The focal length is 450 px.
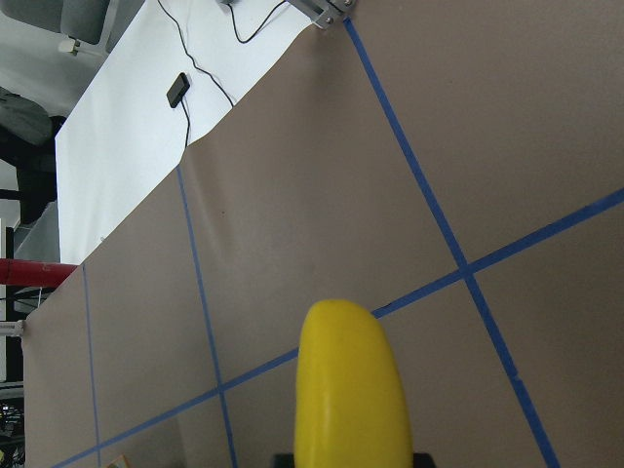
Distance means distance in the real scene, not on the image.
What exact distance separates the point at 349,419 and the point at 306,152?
0.472m

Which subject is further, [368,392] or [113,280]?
[113,280]

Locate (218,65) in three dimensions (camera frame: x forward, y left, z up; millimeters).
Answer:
(952, 198, 353)

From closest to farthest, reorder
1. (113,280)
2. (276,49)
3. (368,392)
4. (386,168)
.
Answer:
(368,392) < (386,168) < (276,49) < (113,280)

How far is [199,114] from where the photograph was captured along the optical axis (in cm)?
97.7

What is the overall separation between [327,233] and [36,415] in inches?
38.55

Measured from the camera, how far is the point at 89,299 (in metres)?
0.974

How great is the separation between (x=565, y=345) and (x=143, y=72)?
3.803 feet

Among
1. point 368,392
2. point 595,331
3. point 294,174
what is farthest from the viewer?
point 294,174

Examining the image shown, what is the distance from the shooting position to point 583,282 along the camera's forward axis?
14.36 inches

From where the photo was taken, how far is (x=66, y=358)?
101.3cm

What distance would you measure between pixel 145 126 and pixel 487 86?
91.8 cm

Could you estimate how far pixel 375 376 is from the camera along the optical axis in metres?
0.169

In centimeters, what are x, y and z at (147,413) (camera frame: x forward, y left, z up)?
(76.4, 28.0, -30.9)

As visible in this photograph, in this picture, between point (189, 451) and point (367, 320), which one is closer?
point (367, 320)

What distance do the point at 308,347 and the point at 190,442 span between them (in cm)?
58.6

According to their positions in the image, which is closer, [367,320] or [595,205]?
[367,320]

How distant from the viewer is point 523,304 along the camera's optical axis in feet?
1.290

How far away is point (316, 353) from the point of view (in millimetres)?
181

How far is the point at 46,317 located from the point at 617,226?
1.211 metres

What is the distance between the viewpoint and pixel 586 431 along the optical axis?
35.0 centimetres

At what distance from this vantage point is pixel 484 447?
39.8cm

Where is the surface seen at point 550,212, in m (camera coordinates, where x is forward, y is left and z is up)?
(0.388, -0.206, 0.018)
